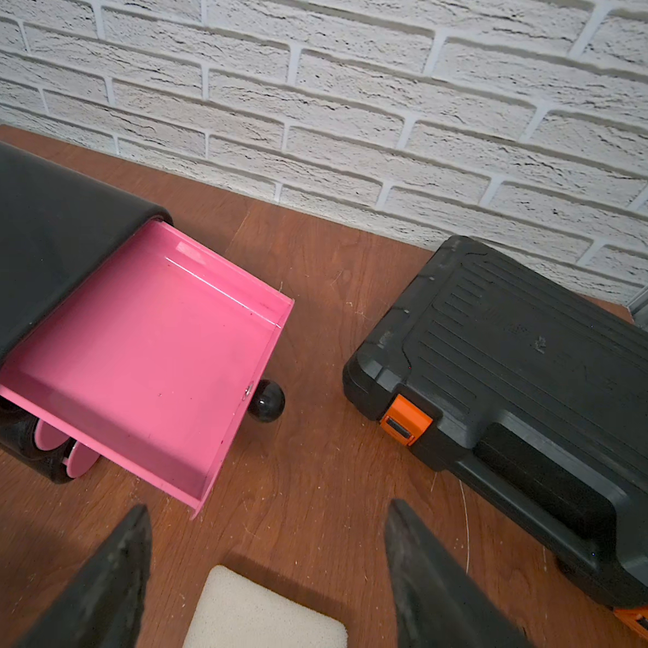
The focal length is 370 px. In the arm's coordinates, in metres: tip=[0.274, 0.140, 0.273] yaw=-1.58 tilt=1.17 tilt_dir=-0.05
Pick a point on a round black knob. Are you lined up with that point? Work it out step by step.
Round black knob: pixel (268, 400)
Where the gripper would land, going straight down: (242, 605)
Gap right in the picture ~ 0.011 m
Gap up in the picture ~ 0.109 m
Picture right, in the arm's axes = (cos(yaw), sin(yaw)) = (cos(-1.58), sin(-1.58)) = (-0.009, -1.000)
Picture up, in the arm's axes = (-sin(yaw), cos(yaw)) = (1.000, -0.009)
Move = gap right * picture right + gap up * picture up = 0.011 * (-0.009, -1.000) + 0.109 * (1.000, -0.009) = (0.109, -0.012) m
New position = tip + move = (0.274, 0.140) + (0.109, -0.012) = (0.383, 0.128) m
Length of the move = sqrt(0.109**2 + (-0.012)**2) = 0.110 m
Lined up (within 0.02 m)? 0.110 >= 0.02, so no
